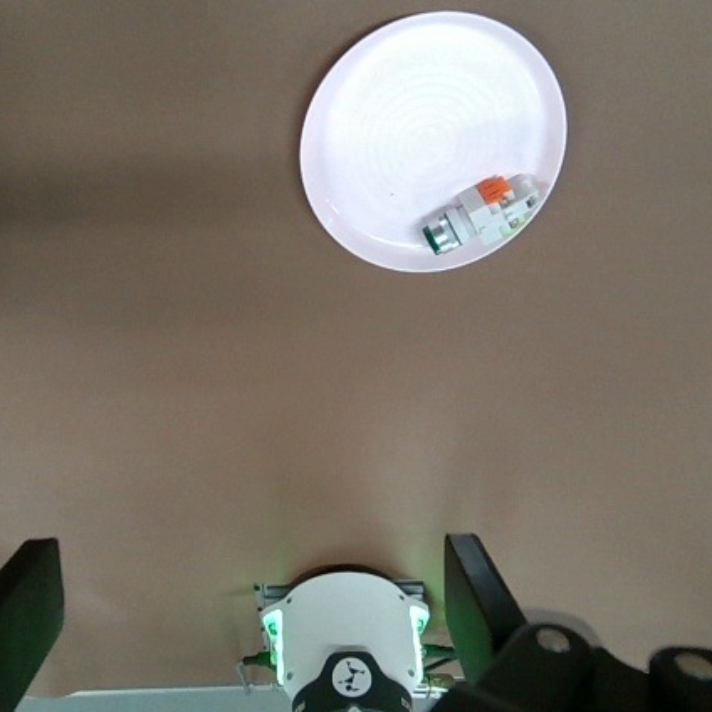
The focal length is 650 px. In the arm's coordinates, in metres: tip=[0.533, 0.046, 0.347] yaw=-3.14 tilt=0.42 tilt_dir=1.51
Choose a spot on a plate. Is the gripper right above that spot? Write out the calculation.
Plate: pixel (444, 103)
Spot straight below the gripper: (288, 146)
Gap right in the picture ≈ 0.108 m
Gap up in the picture ≈ 0.031 m
Picture right, in the arm's axes = (cos(yaw), sin(yaw)) = (cos(-3.14), sin(-3.14)) = (-1.000, -0.002)
Picture up, in the arm's axes = (-sin(yaw), cos(yaw)) = (0.002, -1.000)
Move = gap right * picture right + gap up * picture up = 0.108 * (-1.000, -0.002) + 0.031 * (0.002, -1.000) = (-0.108, -0.031) m
Target = tip + move = (0.533, 0.046) + (-0.108, -0.031) = (0.425, 0.015) m
Length of the move = sqrt((-0.108)^2 + (-0.031)^2) = 0.112 m
Lined up (within 0.02 m)? 0.112 >= 0.02, so no
